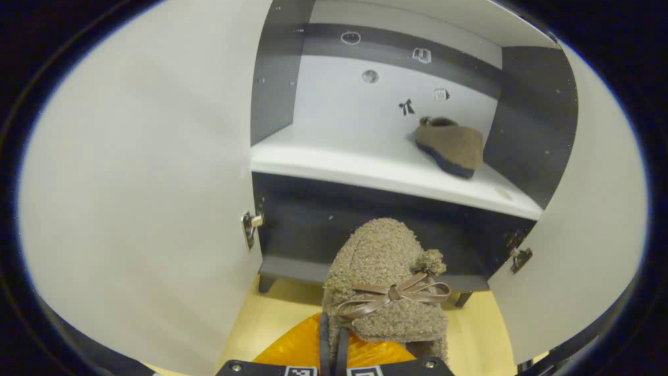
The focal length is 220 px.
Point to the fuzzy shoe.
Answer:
(385, 281)

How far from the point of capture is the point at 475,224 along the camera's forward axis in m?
0.449

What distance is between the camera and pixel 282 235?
0.364 m

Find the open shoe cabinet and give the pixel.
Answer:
[280, 88]

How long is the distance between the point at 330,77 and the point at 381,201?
346mm

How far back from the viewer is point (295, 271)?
291 millimetres

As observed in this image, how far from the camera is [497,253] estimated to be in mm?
334

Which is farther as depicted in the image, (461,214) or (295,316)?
(461,214)

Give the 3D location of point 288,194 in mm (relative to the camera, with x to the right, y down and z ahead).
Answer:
(-107, 16, 485)

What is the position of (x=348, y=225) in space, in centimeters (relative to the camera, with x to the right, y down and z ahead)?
(2.9, 8.5, 41.6)

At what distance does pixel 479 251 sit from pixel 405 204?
0.229m

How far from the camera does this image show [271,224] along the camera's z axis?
38.7 centimetres

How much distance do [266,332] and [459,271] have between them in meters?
0.378

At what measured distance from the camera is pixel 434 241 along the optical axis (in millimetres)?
392

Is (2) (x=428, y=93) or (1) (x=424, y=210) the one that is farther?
(1) (x=424, y=210)

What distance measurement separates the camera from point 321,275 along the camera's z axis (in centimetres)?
28.9

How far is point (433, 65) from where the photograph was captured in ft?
1.041

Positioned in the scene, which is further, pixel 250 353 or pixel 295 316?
pixel 295 316

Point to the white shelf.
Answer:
(367, 169)

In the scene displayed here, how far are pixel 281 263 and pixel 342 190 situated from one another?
267mm
